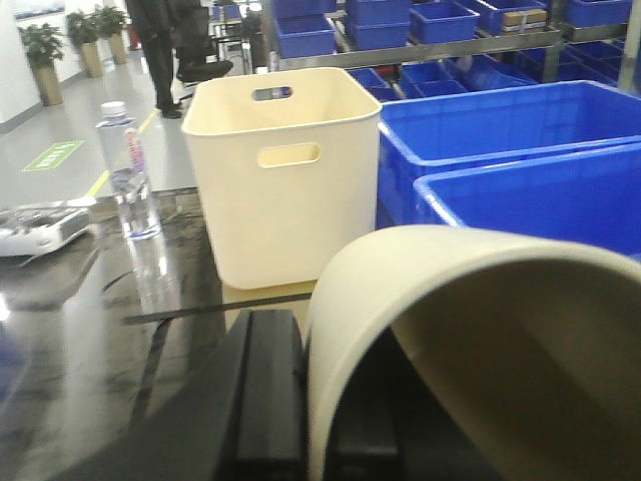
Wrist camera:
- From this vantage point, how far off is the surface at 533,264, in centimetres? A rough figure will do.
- approximately 13 cm
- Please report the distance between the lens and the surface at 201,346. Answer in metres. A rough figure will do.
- approximately 0.59 m
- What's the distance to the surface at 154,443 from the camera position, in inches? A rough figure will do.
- approximately 3 in
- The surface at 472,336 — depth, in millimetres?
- approximately 166 mm
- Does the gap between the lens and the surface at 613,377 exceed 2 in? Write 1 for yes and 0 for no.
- 1
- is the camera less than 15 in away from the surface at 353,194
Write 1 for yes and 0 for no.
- 0
